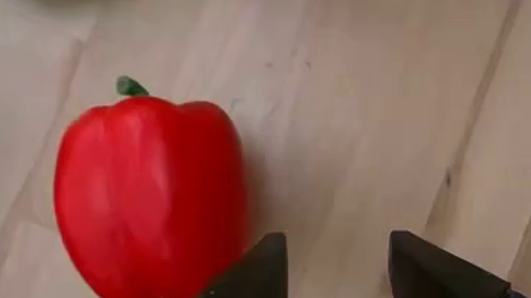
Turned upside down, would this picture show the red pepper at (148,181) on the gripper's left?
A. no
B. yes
A
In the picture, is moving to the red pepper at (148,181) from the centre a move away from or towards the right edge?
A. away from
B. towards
A
